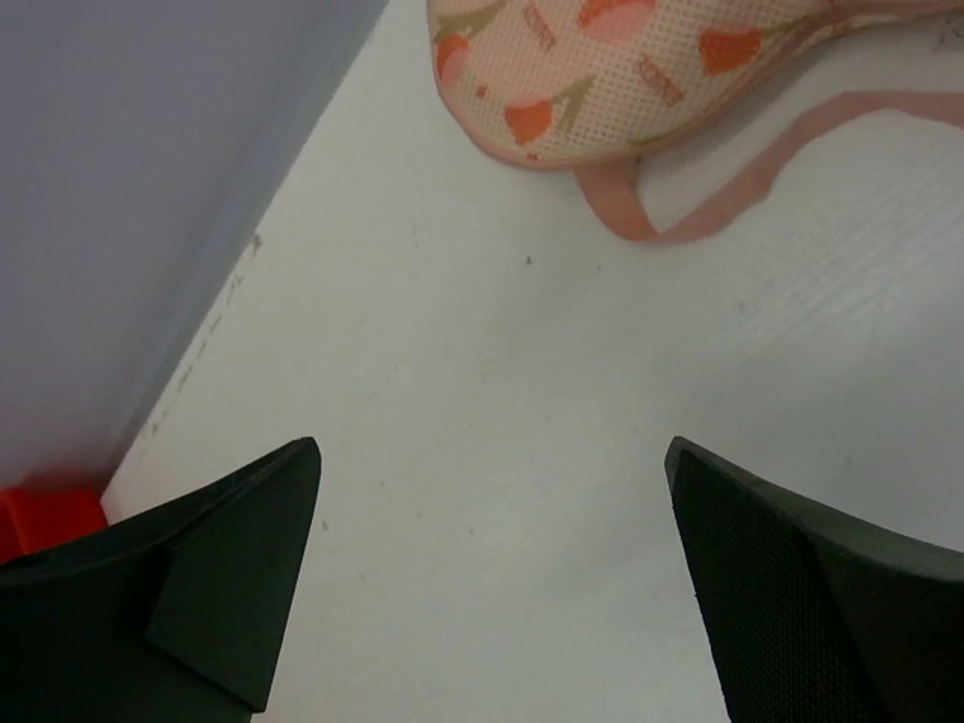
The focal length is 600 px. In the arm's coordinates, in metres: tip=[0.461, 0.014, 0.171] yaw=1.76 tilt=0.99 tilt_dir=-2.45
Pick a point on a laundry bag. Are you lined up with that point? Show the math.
Laundry bag: pixel (601, 68)
Where the gripper would land, going straight down: (692, 395)
Error right in the image ~ -0.021 m
Error up in the image ~ 0.136 m
Image right, in the arm's axes = (cos(yaw), sin(yaw)) = (cos(1.76), sin(1.76)) = (-0.188, 0.982)
Image up, in the arm's axes = (-sin(yaw), cos(yaw)) = (-0.982, -0.188)
Move = error right * image right + error up * image up = -0.021 * (-0.188, 0.982) + 0.136 * (-0.982, -0.188) = (-0.130, -0.046) m
New position = tip + move = (0.461, 0.014) + (-0.130, -0.046) = (0.331, -0.032) m
Distance to move = sqrt((-0.130)**2 + (-0.046)**2) = 0.138 m
Lined up (within 0.02 m)? 0.138 >= 0.02, so no
